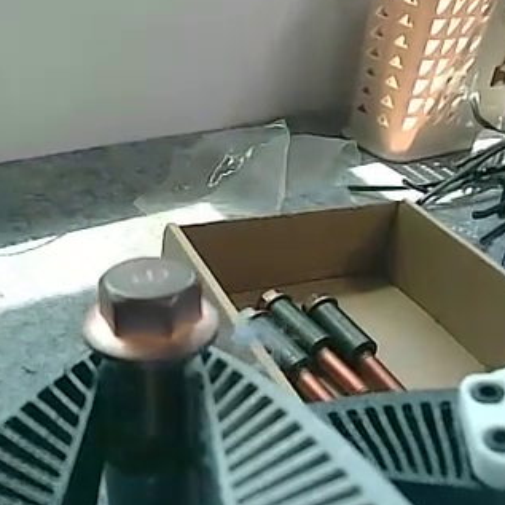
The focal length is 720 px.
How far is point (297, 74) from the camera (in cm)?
66.5
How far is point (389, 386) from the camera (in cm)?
34.1
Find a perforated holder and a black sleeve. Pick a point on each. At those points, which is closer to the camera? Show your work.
Perforated holder: at (451, 5), depth ≈ 56.8 cm
Black sleeve: at (144, 465), depth ≈ 11.6 cm
Comparison: 11.6 < 56.8
Answer: black sleeve
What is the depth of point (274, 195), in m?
0.521
